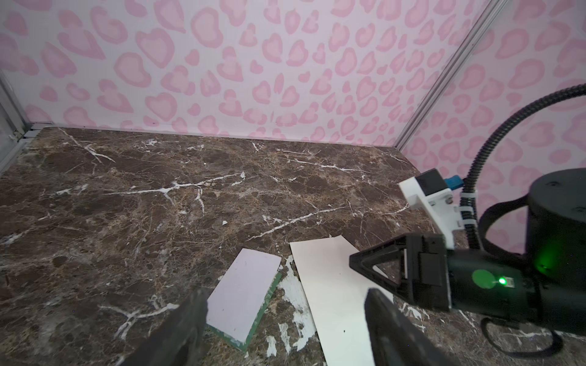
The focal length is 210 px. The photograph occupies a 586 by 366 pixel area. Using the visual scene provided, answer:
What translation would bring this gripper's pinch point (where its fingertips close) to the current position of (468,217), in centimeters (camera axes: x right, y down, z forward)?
(20.3, -1.5, 13.2)

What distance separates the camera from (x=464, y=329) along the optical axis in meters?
0.389

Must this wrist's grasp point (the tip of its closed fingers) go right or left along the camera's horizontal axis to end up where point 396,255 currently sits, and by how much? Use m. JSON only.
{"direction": "right", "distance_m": 0.129}

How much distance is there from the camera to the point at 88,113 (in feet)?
1.653

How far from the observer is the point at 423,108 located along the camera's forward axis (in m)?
0.796

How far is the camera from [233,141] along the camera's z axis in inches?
23.96

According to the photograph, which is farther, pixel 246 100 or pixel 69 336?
pixel 246 100

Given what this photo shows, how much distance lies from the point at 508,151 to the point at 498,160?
32mm

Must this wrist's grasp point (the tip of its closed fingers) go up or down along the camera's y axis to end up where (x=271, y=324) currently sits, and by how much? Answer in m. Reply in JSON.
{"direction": "down", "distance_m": 0.153}

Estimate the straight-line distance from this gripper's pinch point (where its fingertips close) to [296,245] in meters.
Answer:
0.333

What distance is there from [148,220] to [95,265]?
92 mm

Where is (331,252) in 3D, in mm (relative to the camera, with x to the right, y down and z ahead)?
(97, 137, 428)

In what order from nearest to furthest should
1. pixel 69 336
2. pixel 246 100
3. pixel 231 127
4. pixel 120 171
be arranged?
pixel 69 336, pixel 120 171, pixel 246 100, pixel 231 127

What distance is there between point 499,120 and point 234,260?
84.4 centimetres

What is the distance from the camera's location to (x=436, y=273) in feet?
0.613

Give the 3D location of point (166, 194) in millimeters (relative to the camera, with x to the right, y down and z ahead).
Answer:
(-245, 23, 422)

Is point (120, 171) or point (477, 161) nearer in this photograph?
point (477, 161)

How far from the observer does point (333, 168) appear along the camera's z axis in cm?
64.7

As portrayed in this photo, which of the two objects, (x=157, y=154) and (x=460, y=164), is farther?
(x=460, y=164)

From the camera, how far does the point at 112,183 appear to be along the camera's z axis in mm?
406

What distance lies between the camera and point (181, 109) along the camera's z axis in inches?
22.07

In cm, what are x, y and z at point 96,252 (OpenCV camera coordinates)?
(-29.2, 10.2, 31.8)

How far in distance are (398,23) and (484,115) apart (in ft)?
1.289

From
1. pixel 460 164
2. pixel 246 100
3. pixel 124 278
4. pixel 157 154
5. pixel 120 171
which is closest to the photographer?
pixel 124 278

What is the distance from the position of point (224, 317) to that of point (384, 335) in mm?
271

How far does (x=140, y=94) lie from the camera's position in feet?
1.673

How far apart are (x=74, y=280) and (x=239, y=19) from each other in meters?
0.550
